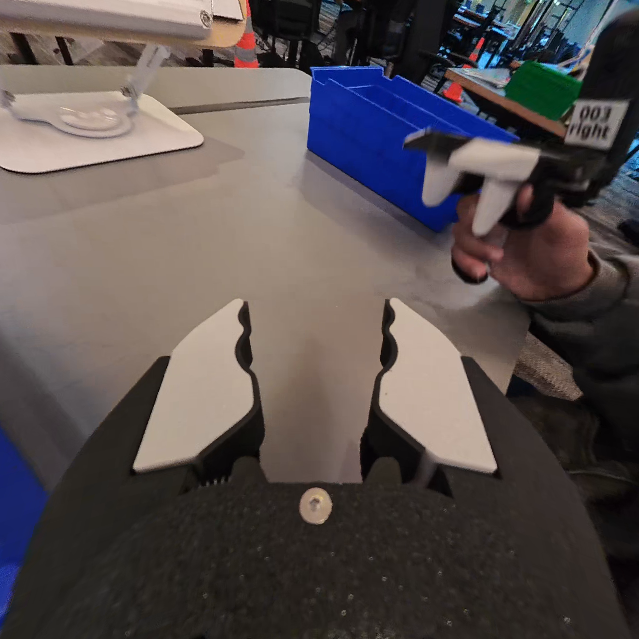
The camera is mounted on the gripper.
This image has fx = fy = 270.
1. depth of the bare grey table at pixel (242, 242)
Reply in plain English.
It's about 11.4 in away.
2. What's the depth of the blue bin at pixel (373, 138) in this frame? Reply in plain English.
Close to 14.7 in.
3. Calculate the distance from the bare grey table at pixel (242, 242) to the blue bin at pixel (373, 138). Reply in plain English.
Straight line: 9.7 in.
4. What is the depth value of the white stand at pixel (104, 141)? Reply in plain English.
Around 12.8 in.
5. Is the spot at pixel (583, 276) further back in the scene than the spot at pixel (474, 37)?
No.
